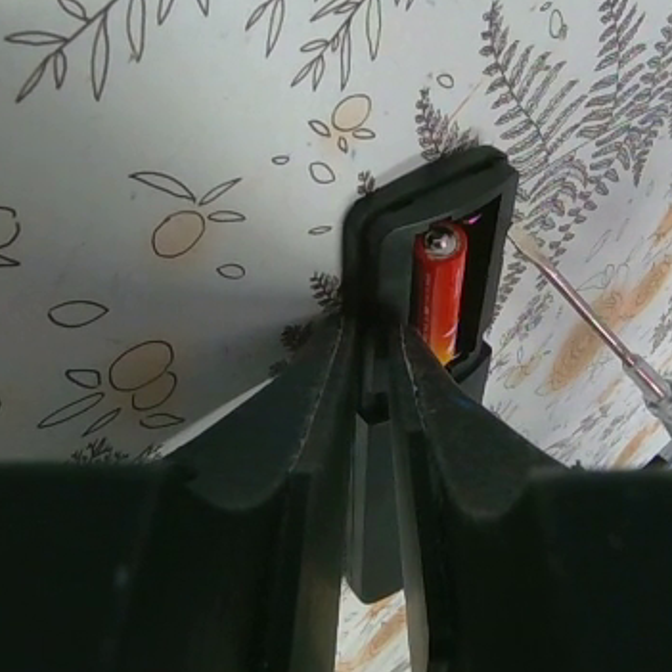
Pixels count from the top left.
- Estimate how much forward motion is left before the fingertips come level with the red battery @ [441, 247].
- about 11 millimetres
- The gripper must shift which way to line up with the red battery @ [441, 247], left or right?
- right
